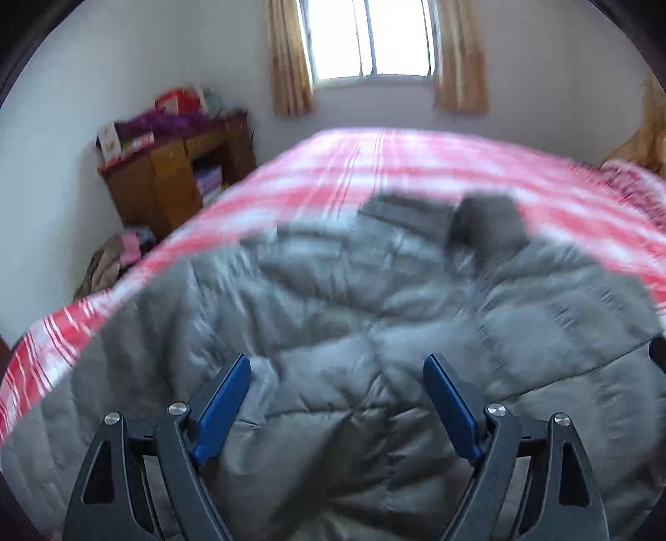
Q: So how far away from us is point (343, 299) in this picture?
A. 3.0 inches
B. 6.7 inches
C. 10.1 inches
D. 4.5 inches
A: B
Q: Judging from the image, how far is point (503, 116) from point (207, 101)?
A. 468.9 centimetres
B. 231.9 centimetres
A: B
